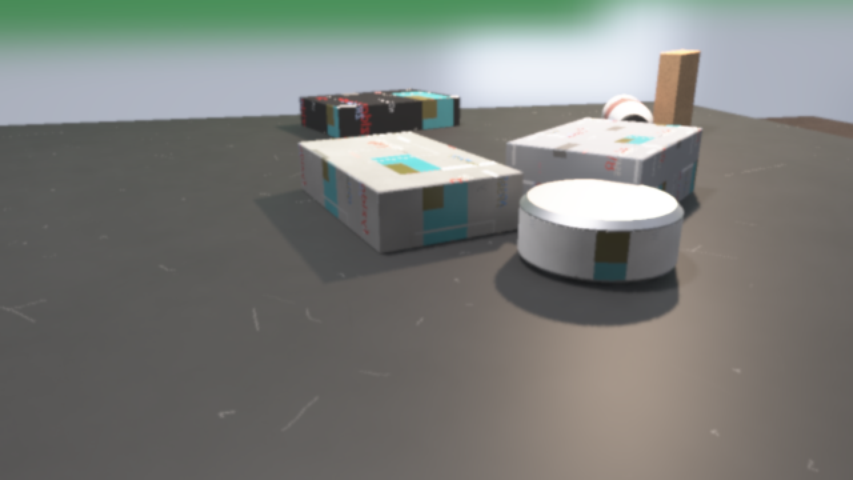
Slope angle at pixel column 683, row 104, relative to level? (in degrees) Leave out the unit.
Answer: 90
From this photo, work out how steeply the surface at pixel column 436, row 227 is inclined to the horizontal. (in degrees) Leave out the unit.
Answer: 90
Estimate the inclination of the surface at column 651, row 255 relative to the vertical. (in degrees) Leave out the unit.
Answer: 0
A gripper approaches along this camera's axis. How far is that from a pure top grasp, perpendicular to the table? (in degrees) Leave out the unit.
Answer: 70
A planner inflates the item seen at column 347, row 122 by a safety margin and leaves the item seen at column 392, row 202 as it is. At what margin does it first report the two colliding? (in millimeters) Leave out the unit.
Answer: 190
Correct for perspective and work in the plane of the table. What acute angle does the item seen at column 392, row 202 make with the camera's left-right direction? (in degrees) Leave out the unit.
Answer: 64
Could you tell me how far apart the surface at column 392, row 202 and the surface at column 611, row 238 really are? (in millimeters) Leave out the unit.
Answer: 120
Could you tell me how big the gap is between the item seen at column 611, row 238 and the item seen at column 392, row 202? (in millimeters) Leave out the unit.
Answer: 19
